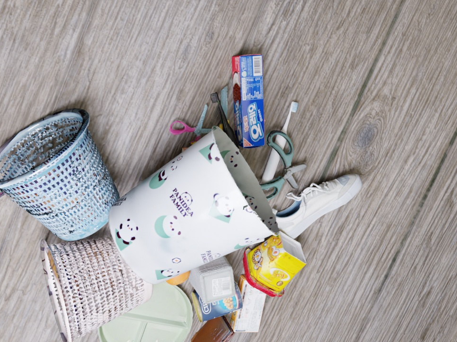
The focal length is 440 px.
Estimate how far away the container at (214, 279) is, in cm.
103.0
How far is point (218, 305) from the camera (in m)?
1.036
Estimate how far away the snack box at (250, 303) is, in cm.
113.1
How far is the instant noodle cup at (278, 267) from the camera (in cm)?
105.5
